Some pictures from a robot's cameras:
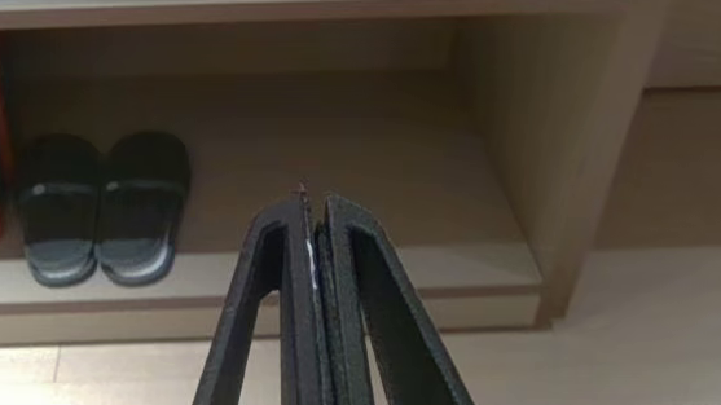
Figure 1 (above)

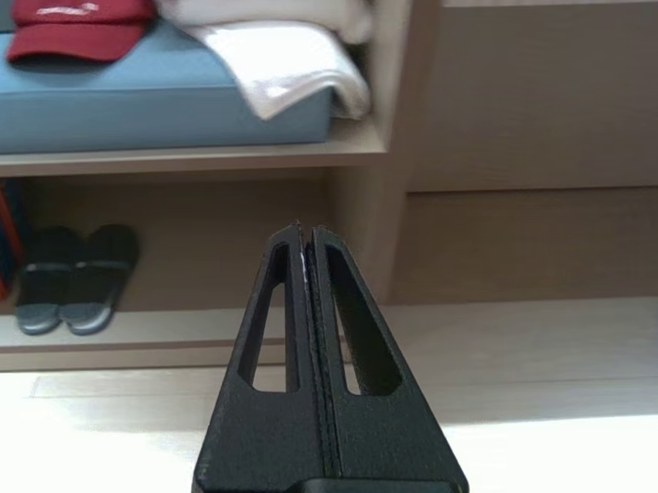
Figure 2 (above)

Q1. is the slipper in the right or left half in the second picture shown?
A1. left

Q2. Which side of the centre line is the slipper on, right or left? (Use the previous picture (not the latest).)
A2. left

